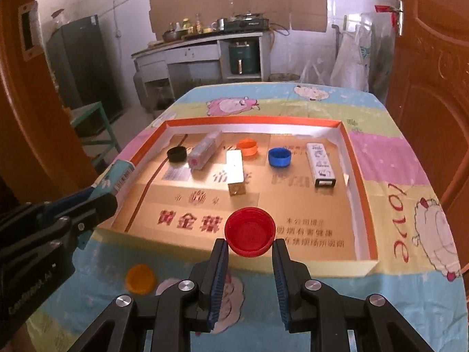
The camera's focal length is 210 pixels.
width (the red cap):
3.1 cm
